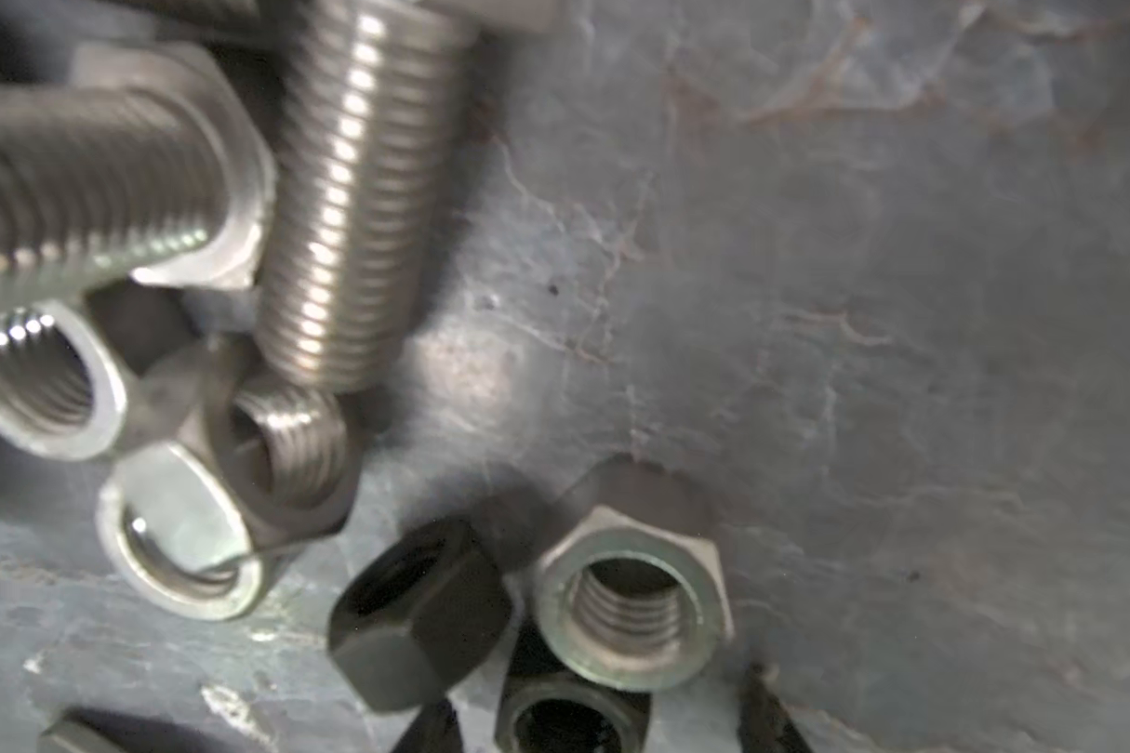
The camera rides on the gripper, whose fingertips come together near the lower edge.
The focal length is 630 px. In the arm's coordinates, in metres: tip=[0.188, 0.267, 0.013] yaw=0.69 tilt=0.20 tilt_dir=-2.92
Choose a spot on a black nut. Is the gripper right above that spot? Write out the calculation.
Black nut: at (573, 733)
Going straight down, the gripper lands at: (587, 737)
Gap right in the picture ≈ -0.002 m
Gap up in the picture ≈ 0.001 m
Picture right, in the arm's axes = (cos(yaw), sin(yaw)) = (cos(0.69), sin(0.69)) = (0.771, 0.637)
Picture up, in the arm's axes = (-sin(yaw), cos(yaw)) = (-0.637, 0.771)
Move = gap right · picture right + gap up · picture up = -0.002 · (0.771, 0.637) + 0.001 · (-0.637, 0.771) = (-0.002, -0.001) m
New position = tip + move = (0.188, 0.267) + (-0.002, -0.001) = (0.186, 0.266) m
Distance to move = √((-0.002)² + (-0.001)²) = 0.002 m
Lined up (within 0.02 m)? 0.002 < 0.02, so yes
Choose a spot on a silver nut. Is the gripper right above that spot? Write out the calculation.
Silver nut: at (629, 603)
Going straight down, the gripper lands at: (587, 737)
Gap right in the picture ≈ 0.006 m
Gap up in the picture ≈ 0.025 m
Picture right, in the arm's axes = (cos(yaw), sin(yaw)) = (cos(0.69), sin(0.69)) = (0.771, 0.637)
Picture up, in the arm's axes = (-sin(yaw), cos(yaw)) = (-0.637, 0.771)
Move = gap right · picture right + gap up · picture up = 0.006 · (0.771, 0.637) + 0.025 · (-0.637, 0.771) = (-0.011, 0.023) m
New position = tip + move = (0.188, 0.267) + (-0.011, 0.023) = (0.177, 0.290) m
Distance to move = √((-0.011)² + 0.023²) = 0.025 m
Lined up (within 0.02 m)? 0.025 ≥ 0.02, so no
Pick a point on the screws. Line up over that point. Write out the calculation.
Screws: at (364, 157)
Going straight down, the gripper lands at: (587, 737)
Gap right in the picture ≈ -0.017 m
Gap up in the picture ≈ 0.078 m
Picture right, in the arm's axes = (cos(yaw), sin(yaw)) = (cos(0.69), sin(0.69)) = (0.771, 0.637)
Picture up, in the arm's axes = (-sin(yaw), cos(yaw)) = (-0.637, 0.771)
Move = gap right · picture right + gap up · picture up = -0.017 · (0.771, 0.637) + 0.078 · (-0.637, 0.771) = (-0.063, 0.049) m
New position = tip + move = (0.188, 0.267) + (-0.063, 0.049) = (0.125, 0.316) m
Distance to move = √((-0.063)² + 0.049²) = 0.080 m
Lined up already (within 0.02 m)? 0.080 ≥ 0.02, so no
